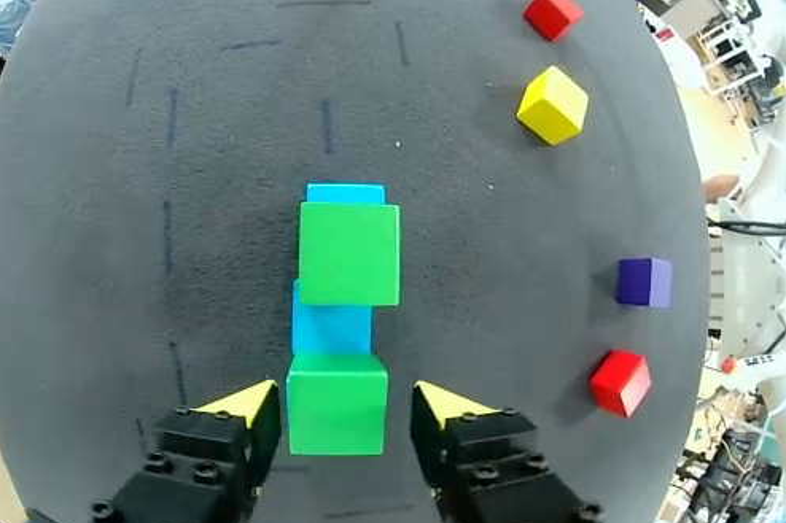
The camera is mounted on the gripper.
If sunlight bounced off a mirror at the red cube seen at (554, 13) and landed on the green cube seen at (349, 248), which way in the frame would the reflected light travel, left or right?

left

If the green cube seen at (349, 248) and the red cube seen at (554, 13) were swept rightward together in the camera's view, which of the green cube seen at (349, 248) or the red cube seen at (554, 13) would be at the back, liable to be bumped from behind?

the green cube

